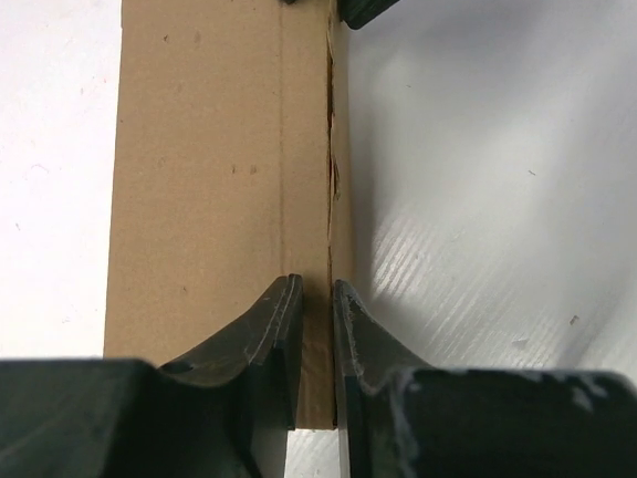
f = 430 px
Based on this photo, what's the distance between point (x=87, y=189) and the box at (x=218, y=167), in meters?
0.13 meters.

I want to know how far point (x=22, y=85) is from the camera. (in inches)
11 inches.

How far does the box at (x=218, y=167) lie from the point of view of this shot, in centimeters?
17 centimeters.

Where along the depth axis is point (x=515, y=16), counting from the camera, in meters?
0.20 meters.

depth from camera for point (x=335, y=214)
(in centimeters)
16 centimeters.

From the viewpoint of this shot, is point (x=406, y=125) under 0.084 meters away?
No.

